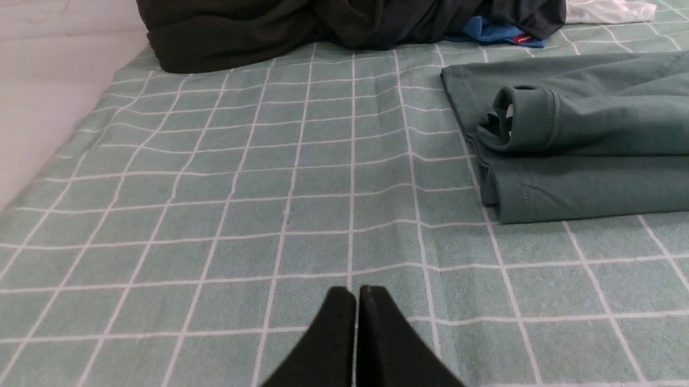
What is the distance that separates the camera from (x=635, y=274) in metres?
0.278

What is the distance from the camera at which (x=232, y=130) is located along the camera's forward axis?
0.457m

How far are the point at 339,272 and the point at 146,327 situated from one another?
117mm

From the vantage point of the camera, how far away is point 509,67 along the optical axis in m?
0.477

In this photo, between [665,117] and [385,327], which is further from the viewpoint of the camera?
[665,117]

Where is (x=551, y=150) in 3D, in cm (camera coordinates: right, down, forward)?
(13.7, -3.3, 32.6)

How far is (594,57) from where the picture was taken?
479 mm

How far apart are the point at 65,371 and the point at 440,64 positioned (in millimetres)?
420

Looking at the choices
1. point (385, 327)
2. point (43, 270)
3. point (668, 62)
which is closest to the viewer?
point (385, 327)

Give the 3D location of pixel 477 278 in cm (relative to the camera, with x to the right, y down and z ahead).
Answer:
(7.7, 4.6, 28.7)

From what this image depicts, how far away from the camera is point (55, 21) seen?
2.517 feet

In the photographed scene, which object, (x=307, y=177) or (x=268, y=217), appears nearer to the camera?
(x=268, y=217)

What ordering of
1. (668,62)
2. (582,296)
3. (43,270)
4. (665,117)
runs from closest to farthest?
(582,296) → (665,117) → (43,270) → (668,62)

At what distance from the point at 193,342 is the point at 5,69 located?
61.5 cm

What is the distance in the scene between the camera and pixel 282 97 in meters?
0.500

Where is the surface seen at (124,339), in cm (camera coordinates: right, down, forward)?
(-12.7, 8.0, 27.9)

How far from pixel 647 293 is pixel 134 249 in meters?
0.320

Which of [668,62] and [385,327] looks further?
[668,62]

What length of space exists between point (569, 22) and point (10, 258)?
60.3 centimetres

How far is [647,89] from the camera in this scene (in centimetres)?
37.0

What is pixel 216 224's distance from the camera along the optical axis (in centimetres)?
35.0

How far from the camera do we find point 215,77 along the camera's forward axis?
55.3cm

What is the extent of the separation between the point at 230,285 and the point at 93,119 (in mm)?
292
